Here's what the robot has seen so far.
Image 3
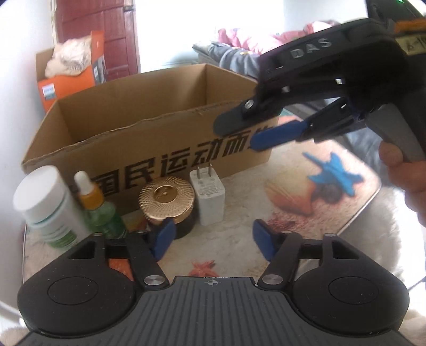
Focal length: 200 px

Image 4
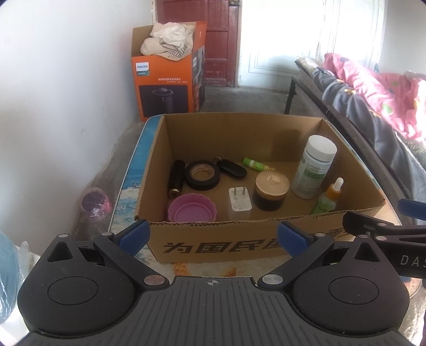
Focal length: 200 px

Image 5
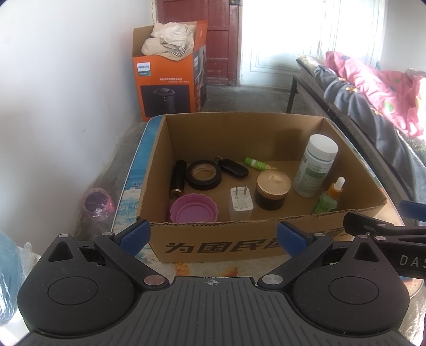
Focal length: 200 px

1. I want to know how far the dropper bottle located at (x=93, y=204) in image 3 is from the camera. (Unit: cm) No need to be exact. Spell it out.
fourteen centimetres
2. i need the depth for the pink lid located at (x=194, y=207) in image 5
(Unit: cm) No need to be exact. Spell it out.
thirty-two centimetres
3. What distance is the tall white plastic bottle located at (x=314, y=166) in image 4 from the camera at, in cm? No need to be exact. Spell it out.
twenty-nine centimetres
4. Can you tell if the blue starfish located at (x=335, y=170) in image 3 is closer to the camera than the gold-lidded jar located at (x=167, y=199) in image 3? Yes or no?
no
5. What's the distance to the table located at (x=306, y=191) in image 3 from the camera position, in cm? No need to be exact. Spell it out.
twenty-six centimetres
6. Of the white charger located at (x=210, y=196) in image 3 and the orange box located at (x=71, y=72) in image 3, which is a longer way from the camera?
the orange box
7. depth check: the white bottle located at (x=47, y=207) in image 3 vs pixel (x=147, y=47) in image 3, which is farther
pixel (x=147, y=47) in image 3
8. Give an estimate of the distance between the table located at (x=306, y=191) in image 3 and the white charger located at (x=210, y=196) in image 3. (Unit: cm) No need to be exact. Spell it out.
fifteen centimetres
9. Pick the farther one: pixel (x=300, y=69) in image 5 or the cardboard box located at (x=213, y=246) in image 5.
pixel (x=300, y=69) in image 5
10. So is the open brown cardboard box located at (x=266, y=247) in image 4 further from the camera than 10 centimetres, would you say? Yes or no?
yes
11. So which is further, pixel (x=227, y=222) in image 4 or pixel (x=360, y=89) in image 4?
pixel (x=360, y=89) in image 4
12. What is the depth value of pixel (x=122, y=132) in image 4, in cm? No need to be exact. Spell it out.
one hundred twenty-six centimetres
